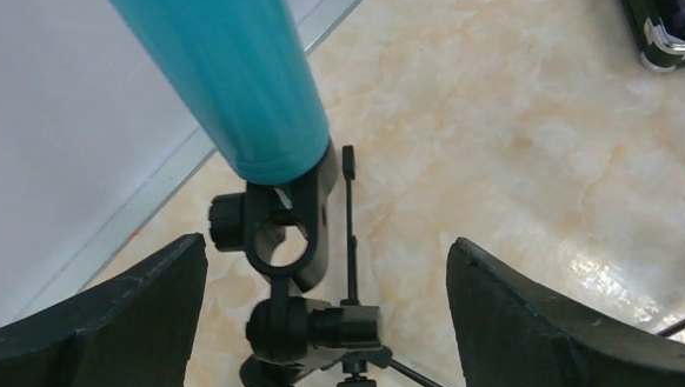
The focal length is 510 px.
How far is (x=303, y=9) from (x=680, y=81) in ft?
0.869

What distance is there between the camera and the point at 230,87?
0.108 metres

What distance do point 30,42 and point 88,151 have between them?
0.093 metres

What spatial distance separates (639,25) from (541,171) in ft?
0.366

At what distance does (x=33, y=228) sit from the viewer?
32.7 cm

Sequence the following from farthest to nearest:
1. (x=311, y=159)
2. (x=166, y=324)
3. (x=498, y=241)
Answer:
(x=498, y=241) → (x=311, y=159) → (x=166, y=324)

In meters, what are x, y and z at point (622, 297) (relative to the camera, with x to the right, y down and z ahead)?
(0.162, 0.060, 0.301)

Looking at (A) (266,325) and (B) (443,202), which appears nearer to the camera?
(A) (266,325)

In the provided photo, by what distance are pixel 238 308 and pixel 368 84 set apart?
179 millimetres

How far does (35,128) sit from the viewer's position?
279mm

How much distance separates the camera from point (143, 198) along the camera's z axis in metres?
0.370

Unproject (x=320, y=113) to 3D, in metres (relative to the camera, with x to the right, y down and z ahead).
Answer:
(-0.006, -0.022, 0.138)

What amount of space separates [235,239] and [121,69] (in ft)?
0.673

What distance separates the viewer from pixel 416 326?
0.311 m

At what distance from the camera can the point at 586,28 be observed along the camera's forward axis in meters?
0.352

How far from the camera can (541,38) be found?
354 mm

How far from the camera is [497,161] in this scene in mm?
334

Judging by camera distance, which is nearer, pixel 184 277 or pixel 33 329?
pixel 33 329

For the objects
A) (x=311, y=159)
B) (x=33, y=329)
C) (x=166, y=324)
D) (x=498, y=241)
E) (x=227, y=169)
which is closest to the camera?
(x=33, y=329)

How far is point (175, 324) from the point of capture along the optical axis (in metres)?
0.122

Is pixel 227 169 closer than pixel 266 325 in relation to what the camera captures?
No

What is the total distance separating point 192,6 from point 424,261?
0.257 metres

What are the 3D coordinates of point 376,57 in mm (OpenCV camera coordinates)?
(24, -99, 368)
